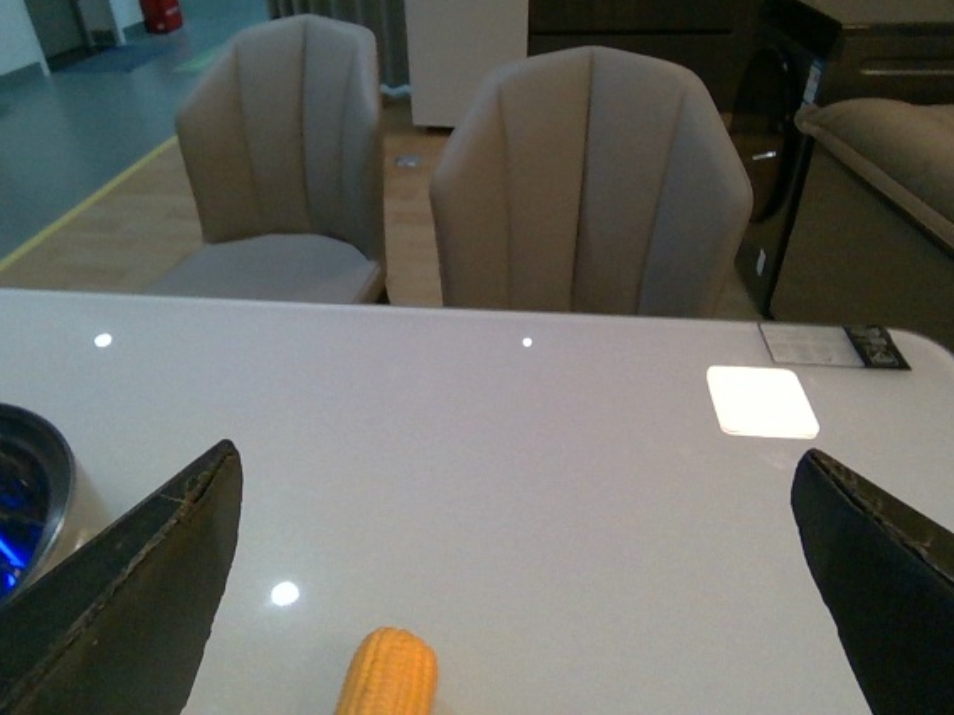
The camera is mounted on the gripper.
- Q: how far are the fingertips from the corn, in mm? Number only.
= 334
